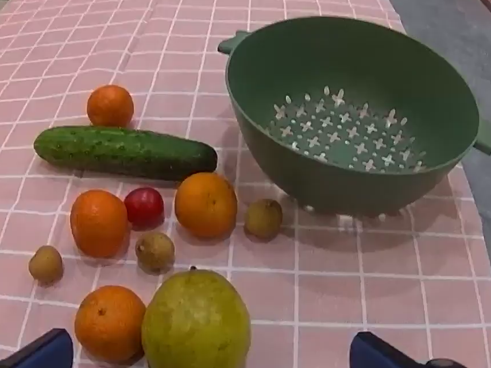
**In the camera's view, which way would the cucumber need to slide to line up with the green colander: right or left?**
right

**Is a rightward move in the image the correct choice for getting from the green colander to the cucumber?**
no

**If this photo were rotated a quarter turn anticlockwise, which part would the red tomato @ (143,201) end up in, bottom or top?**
bottom

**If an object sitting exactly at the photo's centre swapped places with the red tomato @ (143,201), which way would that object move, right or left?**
left

